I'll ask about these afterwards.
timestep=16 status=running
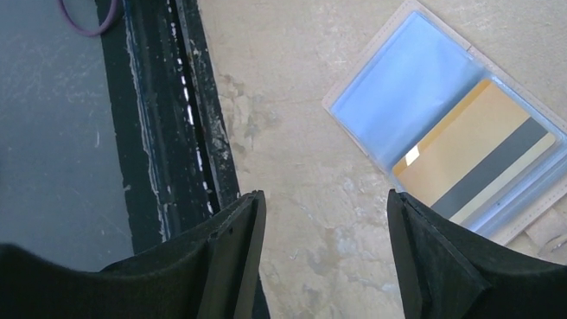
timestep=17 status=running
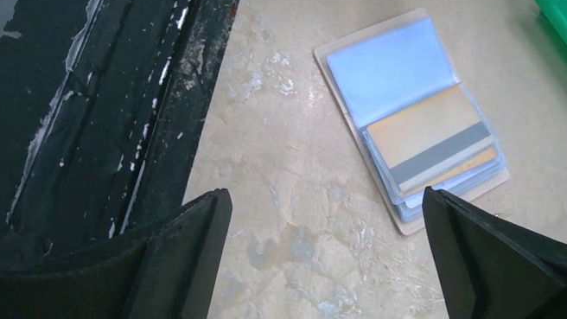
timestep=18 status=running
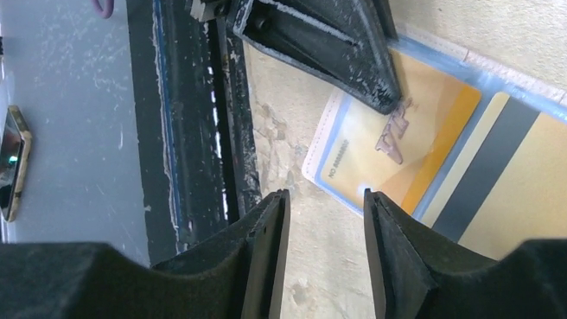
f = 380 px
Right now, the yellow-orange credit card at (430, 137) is 69 millimeters from the gripper tips.
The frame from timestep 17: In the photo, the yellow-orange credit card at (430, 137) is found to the right of the gripper.
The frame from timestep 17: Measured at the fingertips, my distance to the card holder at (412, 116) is 157 millimeters.
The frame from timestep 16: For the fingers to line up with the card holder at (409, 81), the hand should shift 56 millimeters right.
